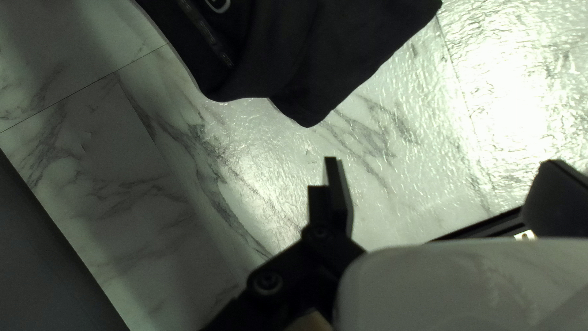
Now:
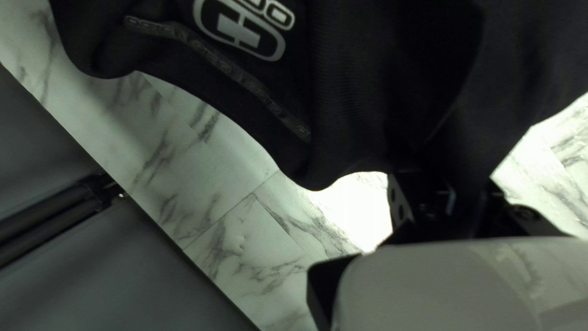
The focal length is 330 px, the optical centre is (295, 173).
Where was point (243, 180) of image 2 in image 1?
[105, 51]
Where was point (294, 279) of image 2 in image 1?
[149, 204]
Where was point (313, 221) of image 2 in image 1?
[189, 128]
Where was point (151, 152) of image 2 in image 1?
out of view
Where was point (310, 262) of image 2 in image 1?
[175, 183]
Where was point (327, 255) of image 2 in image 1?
[198, 177]
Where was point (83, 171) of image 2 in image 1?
out of view
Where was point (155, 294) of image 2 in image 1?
out of view
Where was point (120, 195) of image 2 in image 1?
out of view
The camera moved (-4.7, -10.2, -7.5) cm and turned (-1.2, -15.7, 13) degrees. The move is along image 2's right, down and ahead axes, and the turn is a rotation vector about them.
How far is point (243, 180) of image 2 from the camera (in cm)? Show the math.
Match in image 1: (105, 51)
Lens distortion: small
Corrected for the turn = (105, 51) rotated by (1.2, 15.7, -13) degrees = (190, 89)
Parallax in y = 89 - 180 = -91 px
Pixels from centre = 89 - 173 = -84 px
Depth = (focal length * move down - pixels from centre * move ahead) / parallax = (330 * (-10.2) - (-84) * (-7.5)) / (-91) = (-3366 - 630) / (-91) = -3996 / (-91) = 43.9 cm
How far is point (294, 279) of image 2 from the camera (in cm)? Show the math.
Match in image 1: (149, 204)
Lens distortion: small
Corrected for the turn = (149, 204) rotated by (1.2, 15.7, -13) degrees = (256, 215)
Parallax in y = 215 - 279 = -64 px
Pixels from centre = 215 - 173 = 42 px
Depth = (focal length * move down - pixels from centre * move ahead) / parallax = (330 * (-10.2) - 42 * (-7.5)) / (-64) = (-3366 - (-315)) / (-64) = -3051 / (-64) = 47.7 cm
